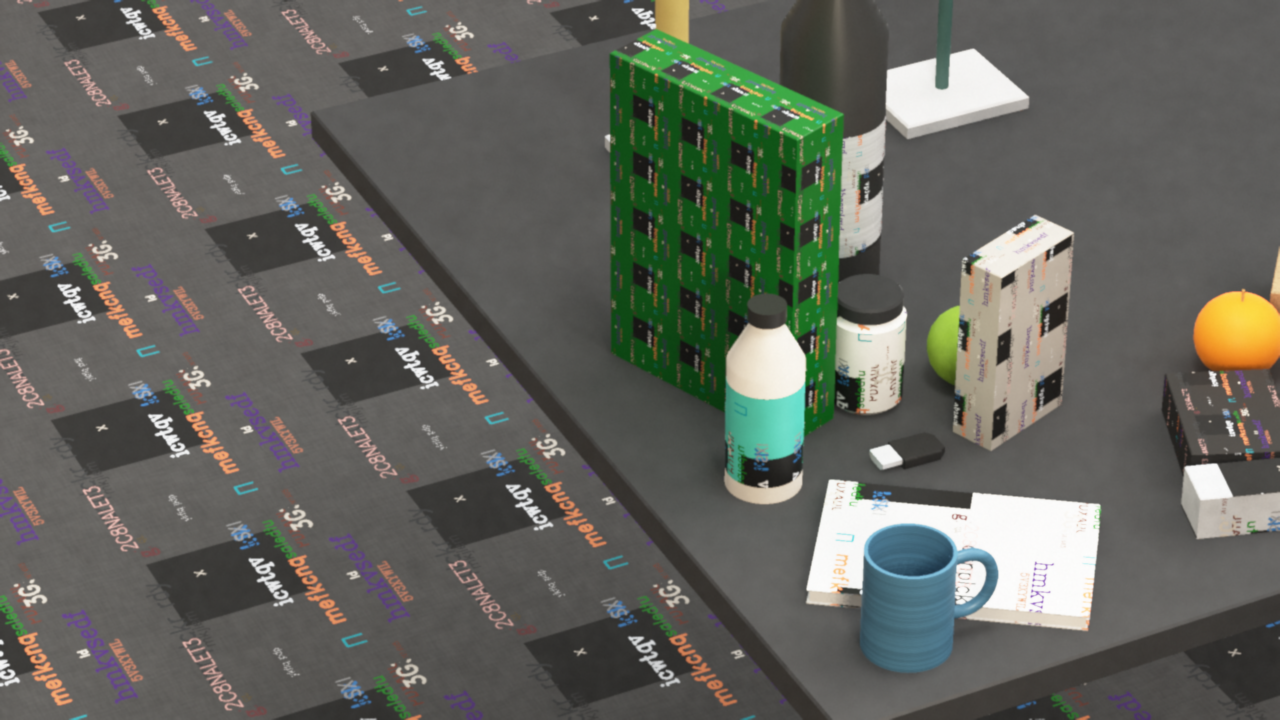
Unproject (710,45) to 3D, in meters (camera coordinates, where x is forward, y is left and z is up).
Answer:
(3.662, -0.065, 0.291)

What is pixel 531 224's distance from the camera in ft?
11.160

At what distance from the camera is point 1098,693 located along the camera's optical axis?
4022 mm

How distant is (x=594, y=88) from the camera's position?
11.797 ft

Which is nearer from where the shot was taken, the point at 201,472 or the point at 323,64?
the point at 201,472

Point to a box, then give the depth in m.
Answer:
[719,216], 3.068 m

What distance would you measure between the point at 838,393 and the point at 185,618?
118.2 cm

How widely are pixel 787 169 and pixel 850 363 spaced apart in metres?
0.211

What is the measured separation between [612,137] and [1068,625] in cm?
53.7

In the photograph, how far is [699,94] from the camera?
3.025m

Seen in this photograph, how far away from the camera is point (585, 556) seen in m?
4.215

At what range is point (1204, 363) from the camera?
10.485 ft

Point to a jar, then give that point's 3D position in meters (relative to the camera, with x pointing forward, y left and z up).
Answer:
(869,344), at (3.118, -0.181, 0.012)

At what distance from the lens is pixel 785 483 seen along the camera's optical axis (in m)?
3.056

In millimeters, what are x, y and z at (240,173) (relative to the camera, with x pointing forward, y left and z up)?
(4870, 491, 229)

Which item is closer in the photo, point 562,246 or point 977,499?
point 977,499

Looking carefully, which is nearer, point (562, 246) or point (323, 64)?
point (562, 246)

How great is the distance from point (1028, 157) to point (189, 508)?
1197 mm

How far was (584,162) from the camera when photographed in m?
3.487
